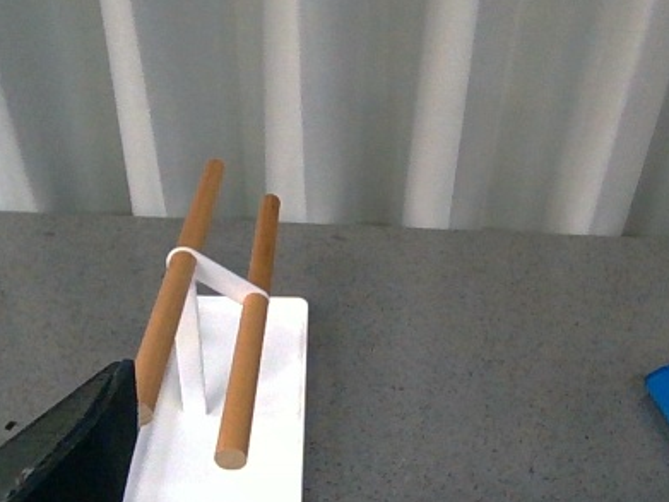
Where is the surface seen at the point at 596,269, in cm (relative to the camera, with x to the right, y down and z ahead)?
(25.3, 1.8, 65.3)

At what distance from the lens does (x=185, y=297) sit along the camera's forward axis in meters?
0.358

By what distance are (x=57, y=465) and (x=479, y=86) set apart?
0.592 meters

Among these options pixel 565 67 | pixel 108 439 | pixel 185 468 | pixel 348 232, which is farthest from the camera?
pixel 348 232

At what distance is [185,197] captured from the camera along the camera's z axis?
0.703m

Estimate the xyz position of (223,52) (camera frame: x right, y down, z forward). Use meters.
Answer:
(-0.102, -0.183, 0.631)

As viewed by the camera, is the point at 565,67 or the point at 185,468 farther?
the point at 565,67

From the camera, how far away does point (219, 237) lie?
2.233 feet

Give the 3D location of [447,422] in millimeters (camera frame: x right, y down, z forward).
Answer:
(79, 119, 475)

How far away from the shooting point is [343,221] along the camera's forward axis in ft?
2.357

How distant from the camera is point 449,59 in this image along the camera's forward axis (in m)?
0.603

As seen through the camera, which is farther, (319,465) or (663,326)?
(663,326)

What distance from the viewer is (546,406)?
1.610ft

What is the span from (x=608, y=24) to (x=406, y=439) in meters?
0.408

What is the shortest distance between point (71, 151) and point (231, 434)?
1.577 feet

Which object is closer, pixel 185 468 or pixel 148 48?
pixel 185 468

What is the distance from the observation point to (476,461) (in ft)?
1.461

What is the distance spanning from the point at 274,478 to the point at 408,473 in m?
0.085

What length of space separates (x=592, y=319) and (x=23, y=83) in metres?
0.559

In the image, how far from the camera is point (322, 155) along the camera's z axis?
25.95 inches

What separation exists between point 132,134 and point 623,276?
48.6cm

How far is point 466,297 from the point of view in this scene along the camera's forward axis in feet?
1.984

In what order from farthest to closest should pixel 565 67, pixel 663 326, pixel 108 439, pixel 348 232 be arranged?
pixel 348 232 → pixel 565 67 → pixel 663 326 → pixel 108 439
